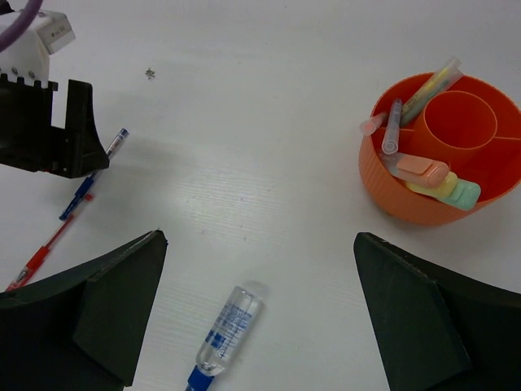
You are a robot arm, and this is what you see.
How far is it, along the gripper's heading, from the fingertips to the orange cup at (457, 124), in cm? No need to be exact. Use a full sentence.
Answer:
Counting only the direction the gripper points, the orange cup at (457, 124) is ahead of the jaw tips by 18 cm.
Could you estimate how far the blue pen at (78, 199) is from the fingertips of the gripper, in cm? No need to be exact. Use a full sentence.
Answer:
Right now, the blue pen at (78, 199) is 36 cm from the gripper tips.
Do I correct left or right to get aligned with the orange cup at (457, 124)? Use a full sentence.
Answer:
To line up with the orange cup at (457, 124), the gripper must shift right.
